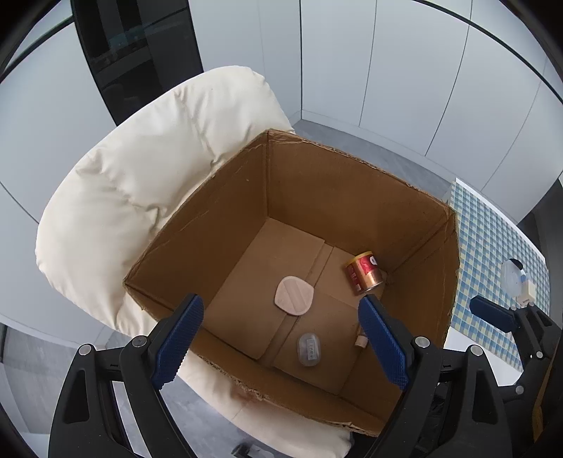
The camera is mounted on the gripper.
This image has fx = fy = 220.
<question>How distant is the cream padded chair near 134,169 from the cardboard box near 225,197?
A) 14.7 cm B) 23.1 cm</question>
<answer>A</answer>
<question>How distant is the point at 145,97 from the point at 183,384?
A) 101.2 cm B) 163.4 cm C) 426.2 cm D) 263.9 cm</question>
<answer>A</answer>
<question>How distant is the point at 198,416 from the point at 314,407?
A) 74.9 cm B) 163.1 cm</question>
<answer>A</answer>
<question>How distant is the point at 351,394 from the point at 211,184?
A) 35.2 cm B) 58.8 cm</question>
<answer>A</answer>
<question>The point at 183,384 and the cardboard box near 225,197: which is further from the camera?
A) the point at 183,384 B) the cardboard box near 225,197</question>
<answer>A</answer>
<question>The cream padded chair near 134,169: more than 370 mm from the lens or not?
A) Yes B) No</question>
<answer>B</answer>
